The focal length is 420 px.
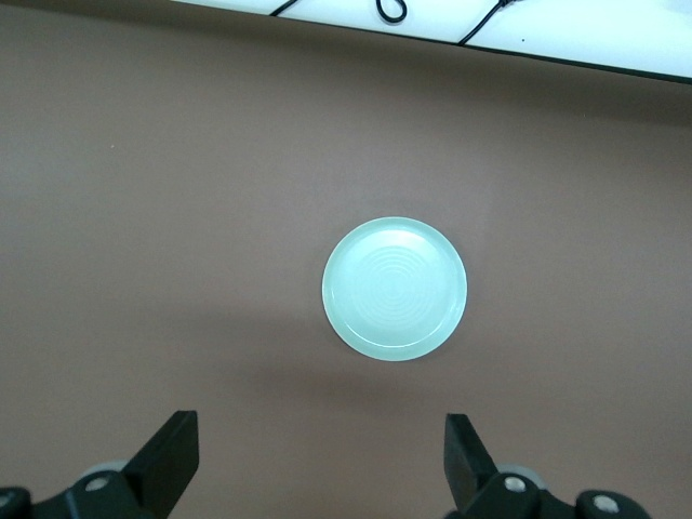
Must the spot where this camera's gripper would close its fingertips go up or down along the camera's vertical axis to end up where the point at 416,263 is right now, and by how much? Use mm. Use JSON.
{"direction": "up", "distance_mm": 63}

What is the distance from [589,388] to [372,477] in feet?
1.023

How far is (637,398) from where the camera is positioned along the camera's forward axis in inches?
21.63

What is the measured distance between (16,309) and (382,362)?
49.6 cm

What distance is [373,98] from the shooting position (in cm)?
54.4

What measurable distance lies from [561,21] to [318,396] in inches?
23.09

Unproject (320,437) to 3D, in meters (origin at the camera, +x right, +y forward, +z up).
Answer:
(-0.038, 0.558, -0.231)

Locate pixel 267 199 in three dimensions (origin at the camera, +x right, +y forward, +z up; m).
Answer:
(-0.107, 0.550, 0.085)

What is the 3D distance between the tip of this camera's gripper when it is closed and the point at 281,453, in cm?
44.6

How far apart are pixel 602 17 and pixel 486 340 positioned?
0.446 metres

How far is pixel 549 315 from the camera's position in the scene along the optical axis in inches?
21.59

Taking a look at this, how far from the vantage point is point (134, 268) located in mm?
555

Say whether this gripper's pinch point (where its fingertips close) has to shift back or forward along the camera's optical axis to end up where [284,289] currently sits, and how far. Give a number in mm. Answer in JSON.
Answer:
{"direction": "forward", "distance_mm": 389}

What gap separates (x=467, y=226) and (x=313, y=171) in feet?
0.703

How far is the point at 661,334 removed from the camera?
547 mm

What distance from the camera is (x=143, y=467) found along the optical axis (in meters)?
0.114

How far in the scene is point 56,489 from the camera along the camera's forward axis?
0.566 meters

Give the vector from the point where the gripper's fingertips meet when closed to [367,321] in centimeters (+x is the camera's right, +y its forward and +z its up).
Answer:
(3.4, 38.8, -1.3)

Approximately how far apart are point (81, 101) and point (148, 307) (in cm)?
28.7

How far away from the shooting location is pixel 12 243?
0.556 metres

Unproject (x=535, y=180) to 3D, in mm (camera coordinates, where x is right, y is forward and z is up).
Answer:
(243, 543, 110)

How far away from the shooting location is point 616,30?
54.0 cm
